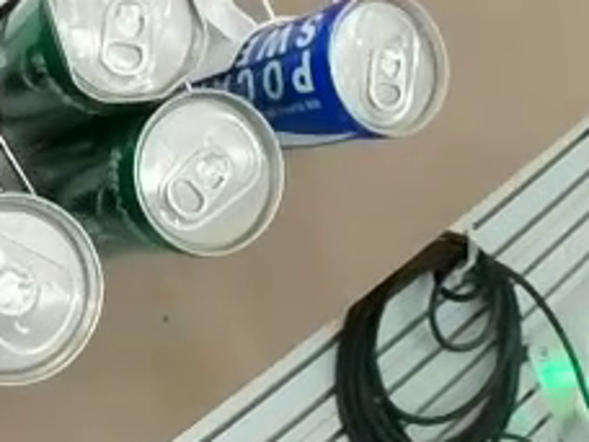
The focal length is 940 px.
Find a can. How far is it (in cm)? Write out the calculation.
Pixel: (355, 68)
Endpoints: (312, 14), (343, 137)
Apparent size = sqrt((343 - 312)^2 + (137 - 14)^2) = 127 px
True size: about 4.4 cm
Depth = focal length * true size / apparent size = 940 * 4.4 / 127 = 32.6 cm
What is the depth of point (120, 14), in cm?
27.1
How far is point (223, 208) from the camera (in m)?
0.290
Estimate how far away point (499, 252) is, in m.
0.705
